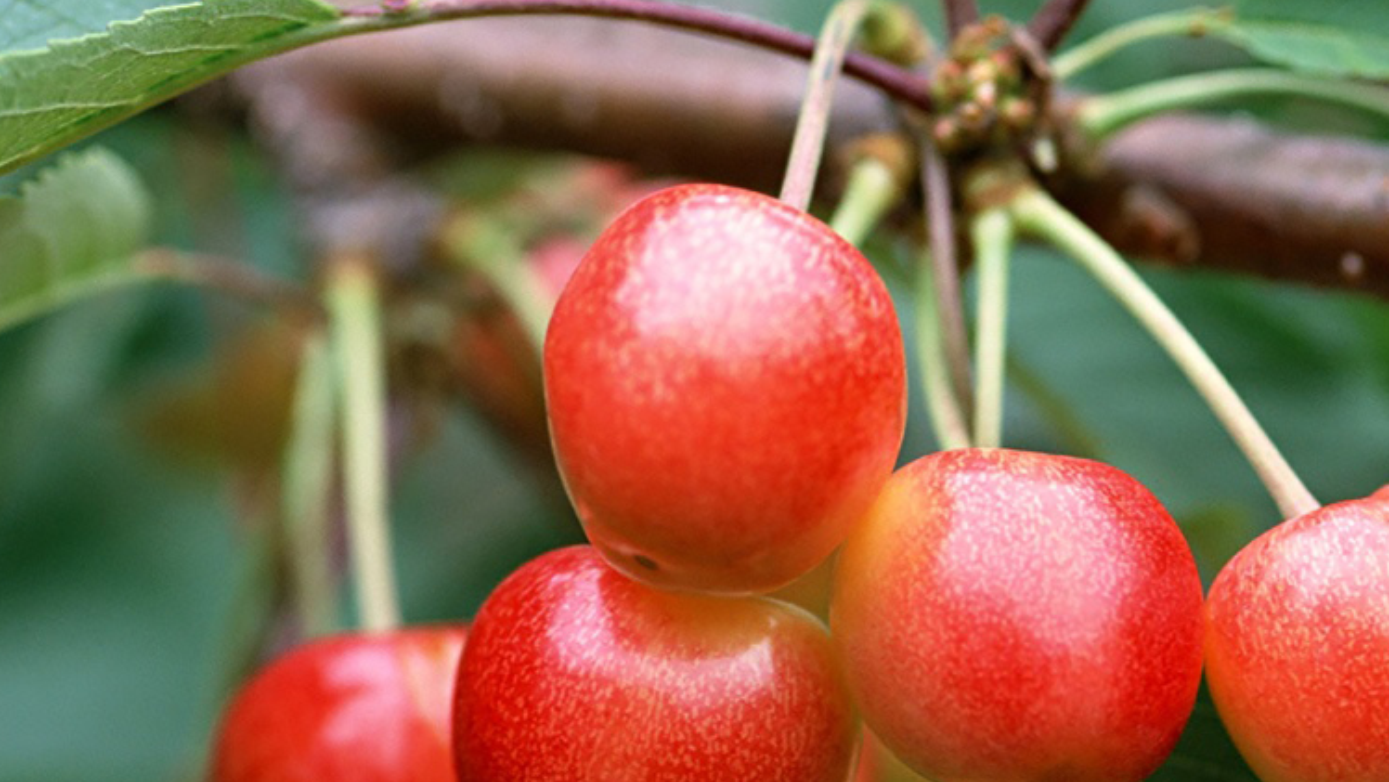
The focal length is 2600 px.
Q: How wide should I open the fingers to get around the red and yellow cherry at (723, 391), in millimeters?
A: 21 mm
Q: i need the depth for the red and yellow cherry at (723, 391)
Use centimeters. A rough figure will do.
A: 13 cm
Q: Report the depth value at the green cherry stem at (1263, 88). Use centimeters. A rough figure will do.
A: 18 cm
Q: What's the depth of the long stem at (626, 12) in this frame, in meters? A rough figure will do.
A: 0.15 m
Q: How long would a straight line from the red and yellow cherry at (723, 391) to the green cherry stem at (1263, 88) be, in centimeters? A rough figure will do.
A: 6 cm
